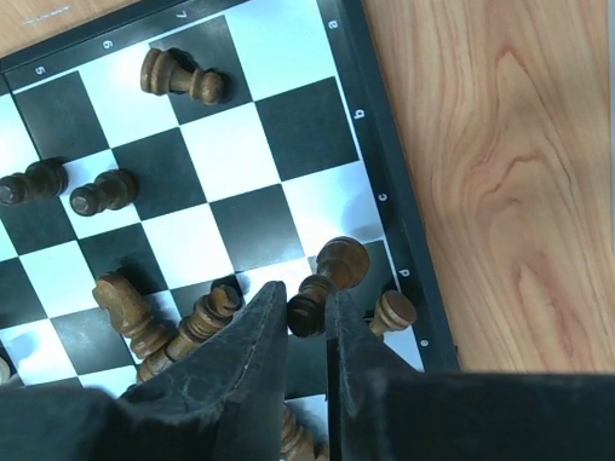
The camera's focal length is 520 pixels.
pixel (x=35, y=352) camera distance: 25.2 centimeters
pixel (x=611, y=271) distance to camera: 20.2 centimeters
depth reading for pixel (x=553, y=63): 18.2 centimeters
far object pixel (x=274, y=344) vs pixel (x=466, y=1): Pixel (x=466, y=1)
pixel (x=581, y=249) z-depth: 20.1 centimeters
